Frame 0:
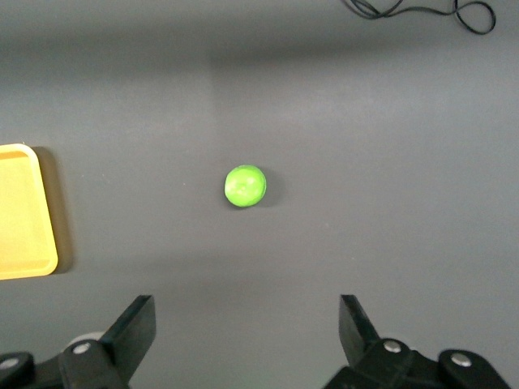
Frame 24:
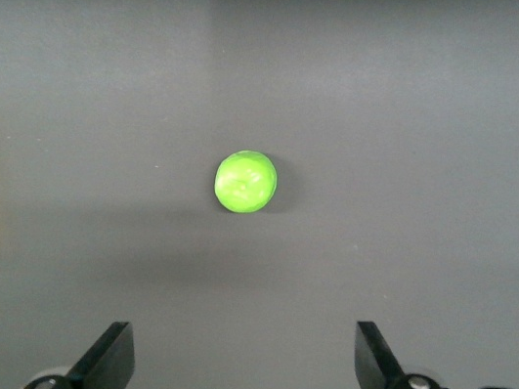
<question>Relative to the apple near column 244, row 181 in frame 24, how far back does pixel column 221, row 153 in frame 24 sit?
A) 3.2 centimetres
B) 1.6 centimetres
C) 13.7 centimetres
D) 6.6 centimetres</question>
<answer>D</answer>
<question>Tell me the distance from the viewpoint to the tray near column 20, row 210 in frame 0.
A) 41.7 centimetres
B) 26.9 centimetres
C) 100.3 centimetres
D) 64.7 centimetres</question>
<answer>D</answer>
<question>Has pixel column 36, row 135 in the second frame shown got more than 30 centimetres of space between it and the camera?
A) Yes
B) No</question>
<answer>A</answer>
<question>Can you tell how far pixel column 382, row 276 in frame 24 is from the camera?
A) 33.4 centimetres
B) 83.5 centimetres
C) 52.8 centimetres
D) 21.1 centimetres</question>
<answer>C</answer>
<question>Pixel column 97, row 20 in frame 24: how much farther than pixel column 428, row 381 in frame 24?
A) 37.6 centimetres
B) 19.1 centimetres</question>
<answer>A</answer>
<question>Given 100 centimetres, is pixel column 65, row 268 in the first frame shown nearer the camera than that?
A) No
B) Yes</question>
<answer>B</answer>
